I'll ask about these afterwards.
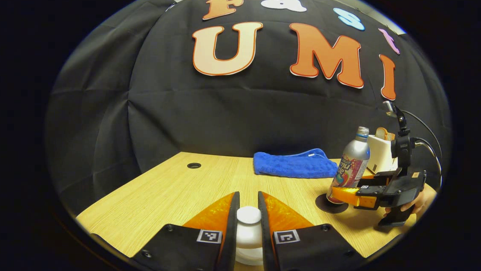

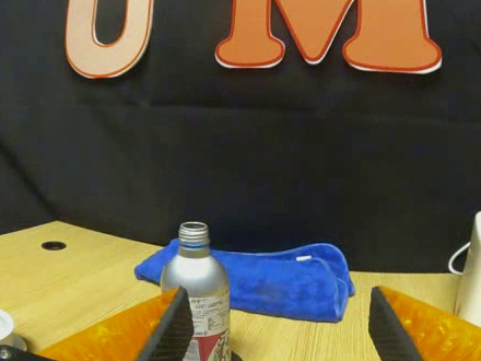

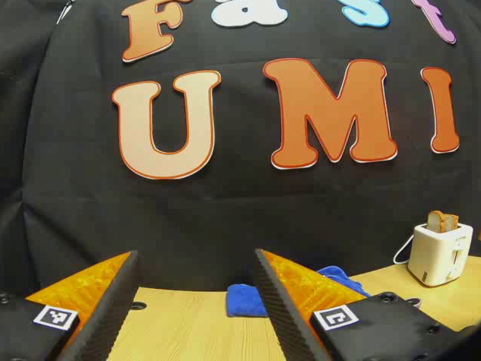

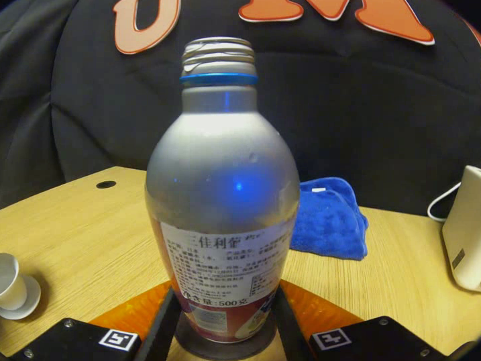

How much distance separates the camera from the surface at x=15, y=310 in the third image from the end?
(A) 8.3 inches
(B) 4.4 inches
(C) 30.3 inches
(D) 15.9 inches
(D) 15.9 inches
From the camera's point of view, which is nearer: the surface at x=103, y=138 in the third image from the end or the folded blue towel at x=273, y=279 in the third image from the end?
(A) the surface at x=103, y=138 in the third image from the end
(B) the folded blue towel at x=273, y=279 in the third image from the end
(B) the folded blue towel at x=273, y=279 in the third image from the end
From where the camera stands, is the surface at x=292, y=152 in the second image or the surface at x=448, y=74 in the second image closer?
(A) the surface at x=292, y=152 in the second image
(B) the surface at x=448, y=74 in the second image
(B) the surface at x=448, y=74 in the second image
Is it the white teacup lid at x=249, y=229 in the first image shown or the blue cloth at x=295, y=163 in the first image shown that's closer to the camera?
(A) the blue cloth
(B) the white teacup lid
(B) the white teacup lid
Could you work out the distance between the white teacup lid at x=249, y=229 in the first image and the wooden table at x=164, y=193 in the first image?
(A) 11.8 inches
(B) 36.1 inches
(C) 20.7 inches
(A) 11.8 inches
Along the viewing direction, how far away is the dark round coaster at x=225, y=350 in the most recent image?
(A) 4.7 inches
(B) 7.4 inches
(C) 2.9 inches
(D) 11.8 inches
(A) 4.7 inches
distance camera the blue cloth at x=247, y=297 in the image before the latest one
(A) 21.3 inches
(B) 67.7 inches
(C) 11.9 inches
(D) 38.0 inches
(A) 21.3 inches
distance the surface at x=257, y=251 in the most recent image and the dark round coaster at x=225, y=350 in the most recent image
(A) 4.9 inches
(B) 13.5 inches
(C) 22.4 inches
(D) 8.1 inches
(A) 4.9 inches
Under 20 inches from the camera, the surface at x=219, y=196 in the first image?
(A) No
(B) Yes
(B) Yes
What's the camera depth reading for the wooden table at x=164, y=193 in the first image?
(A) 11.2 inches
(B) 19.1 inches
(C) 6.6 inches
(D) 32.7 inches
(A) 11.2 inches
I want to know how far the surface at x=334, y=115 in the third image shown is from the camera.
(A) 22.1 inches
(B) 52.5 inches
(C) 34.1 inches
(A) 22.1 inches
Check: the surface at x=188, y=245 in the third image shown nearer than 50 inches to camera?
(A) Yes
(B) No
(A) Yes
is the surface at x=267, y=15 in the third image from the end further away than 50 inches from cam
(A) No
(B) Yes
(A) No
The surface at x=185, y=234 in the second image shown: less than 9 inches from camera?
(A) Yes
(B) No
(B) No
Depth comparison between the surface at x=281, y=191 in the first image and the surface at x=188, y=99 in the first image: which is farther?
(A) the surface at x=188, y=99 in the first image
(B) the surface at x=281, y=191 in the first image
(A) the surface at x=188, y=99 in the first image
